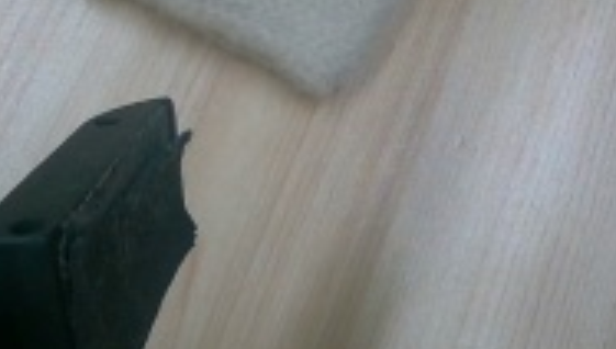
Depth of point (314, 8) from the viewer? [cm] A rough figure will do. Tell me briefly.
Point (314, 8) appears at a camera distance of 17 centimeters.
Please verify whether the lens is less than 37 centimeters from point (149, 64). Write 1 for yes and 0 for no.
1
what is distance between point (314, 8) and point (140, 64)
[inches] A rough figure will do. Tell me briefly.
Point (140, 64) lies at a distance from point (314, 8) of about 2 inches.
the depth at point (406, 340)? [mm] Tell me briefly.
The distance from the camera to point (406, 340) is 172 millimeters.
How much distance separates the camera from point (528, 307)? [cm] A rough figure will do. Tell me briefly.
Looking through the camera, point (528, 307) is about 18 centimeters away.
